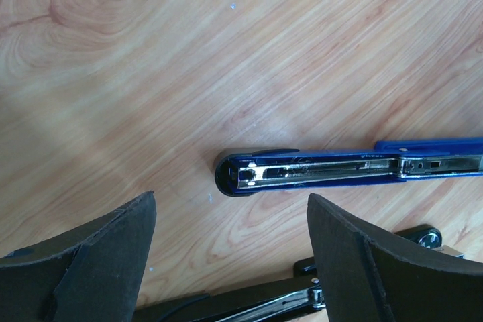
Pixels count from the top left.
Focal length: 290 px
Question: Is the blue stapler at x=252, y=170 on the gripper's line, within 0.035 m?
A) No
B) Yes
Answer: B

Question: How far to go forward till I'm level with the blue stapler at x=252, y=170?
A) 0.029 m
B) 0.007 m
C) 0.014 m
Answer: A

